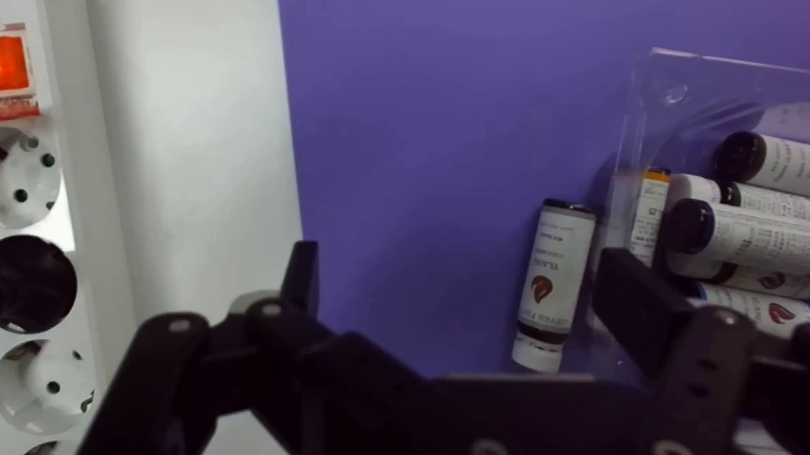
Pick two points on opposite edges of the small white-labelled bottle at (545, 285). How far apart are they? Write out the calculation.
Physical span ≈ 2.4 cm
Opposite edges: (524, 280), (578, 293)
Span in the image = √((578 - 524)² + (293 - 280)²) = 56 px
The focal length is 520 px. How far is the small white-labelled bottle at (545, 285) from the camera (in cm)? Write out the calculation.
Depth = focal length · physical span / span in the image = 520 · 2.4 / 56 = 22.3 cm
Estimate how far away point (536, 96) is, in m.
0.251
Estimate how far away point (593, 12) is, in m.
0.251
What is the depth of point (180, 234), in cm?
24.5
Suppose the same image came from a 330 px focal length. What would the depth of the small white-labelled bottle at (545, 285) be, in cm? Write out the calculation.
Depth = focal length · physical span / span in the image = 330 · 2.4 / 56 = 14.1 cm
